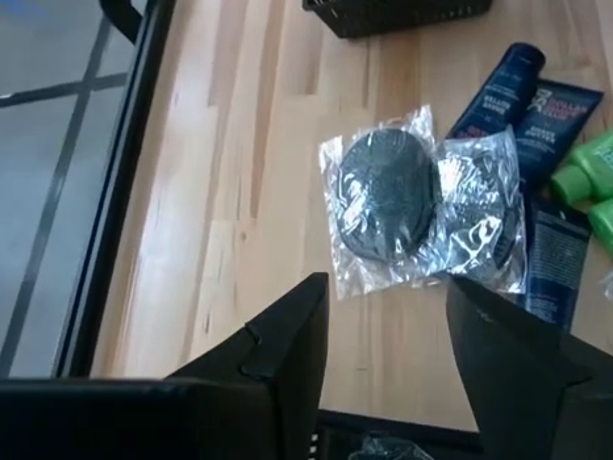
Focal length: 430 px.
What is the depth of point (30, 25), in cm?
225.3
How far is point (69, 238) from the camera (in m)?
1.644
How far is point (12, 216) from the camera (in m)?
1.792
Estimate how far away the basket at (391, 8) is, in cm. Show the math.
Real size ≈ 13.8 cm
Edges: (315, 12), (484, 12)
Size in the image = 484 - 315 = 169 px
Depth = focal length × real size / size in the image = 430 × 13.8 / 169 = 35.1 cm
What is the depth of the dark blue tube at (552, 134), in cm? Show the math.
Real size ≈ 3.5 cm
Edges: (525, 117), (571, 146)
Size in the image = √((571 - 525)² + (146 - 117)²) = 54 px
Depth = focal length × real size / size in the image = 430 × 3.5 / 54 = 27.9 cm
